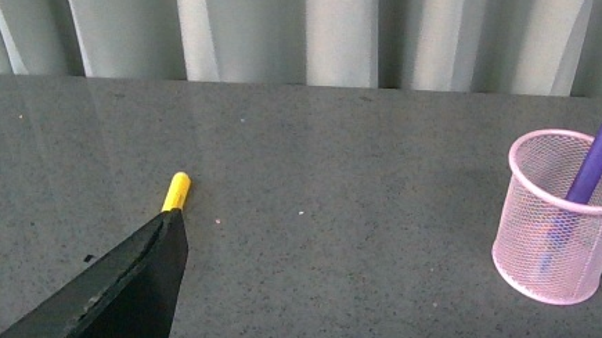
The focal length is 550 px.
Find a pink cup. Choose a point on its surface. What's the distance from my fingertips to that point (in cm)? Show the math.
Where the fingertips would meet: at (401, 232), depth ≈ 10.2 cm
Pink cup: at (551, 250), depth ≈ 37.2 cm
Forward = object depth - fingertip depth = 37.2 - 10.2 = 27.0 cm
Right of the fingertips ≈ 12.5 cm
Down from the fingertips ≈ 6.9 cm
Total distance = sqrt(forward^2 + right^2 + down^2) = sqrt(27.0^2 + 12.5^2 + 6.9^2) = 30.5 cm
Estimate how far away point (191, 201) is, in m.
0.478
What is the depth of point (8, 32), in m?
0.618
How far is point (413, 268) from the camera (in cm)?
42.1
